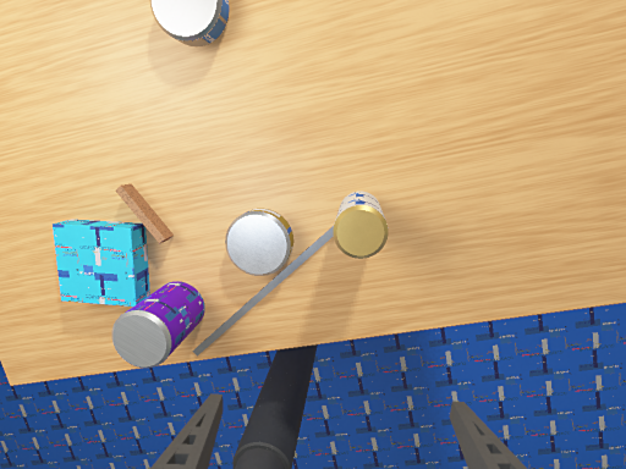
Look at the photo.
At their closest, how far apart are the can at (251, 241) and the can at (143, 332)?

8.0 centimeters

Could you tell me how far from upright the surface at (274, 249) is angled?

90 deg

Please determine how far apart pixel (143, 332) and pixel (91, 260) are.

14.6 centimeters

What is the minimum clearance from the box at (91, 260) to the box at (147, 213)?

1.1 centimeters

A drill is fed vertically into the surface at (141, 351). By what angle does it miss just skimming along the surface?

90 deg

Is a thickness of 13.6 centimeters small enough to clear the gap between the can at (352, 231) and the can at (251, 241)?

nope

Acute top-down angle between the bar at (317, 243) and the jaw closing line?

45 deg

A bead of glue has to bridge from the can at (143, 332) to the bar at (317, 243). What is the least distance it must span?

2.4 centimeters

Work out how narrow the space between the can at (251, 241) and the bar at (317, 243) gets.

0.7 centimeters

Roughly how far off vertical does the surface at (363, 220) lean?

90 deg

